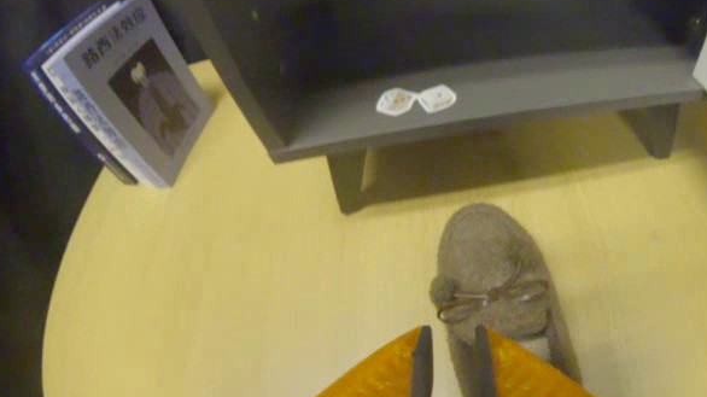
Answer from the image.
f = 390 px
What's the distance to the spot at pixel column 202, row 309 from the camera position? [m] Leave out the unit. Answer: 0.363
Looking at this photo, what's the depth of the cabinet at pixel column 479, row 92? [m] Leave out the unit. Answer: 0.262
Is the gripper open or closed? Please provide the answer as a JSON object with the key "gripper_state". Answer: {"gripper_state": "open"}
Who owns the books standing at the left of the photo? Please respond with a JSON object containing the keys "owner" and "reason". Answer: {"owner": null, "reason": "The ownership of the books cannot be determined from the photo."}
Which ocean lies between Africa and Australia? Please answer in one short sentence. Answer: The Indian Ocean lies between Africa and Australia.
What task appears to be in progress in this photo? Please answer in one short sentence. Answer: The gripper appears to be approaching a brown shoe, possibly to place it in the dark grey unit.
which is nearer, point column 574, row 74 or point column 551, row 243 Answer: point column 574, row 74
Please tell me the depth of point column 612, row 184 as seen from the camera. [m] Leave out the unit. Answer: 0.304
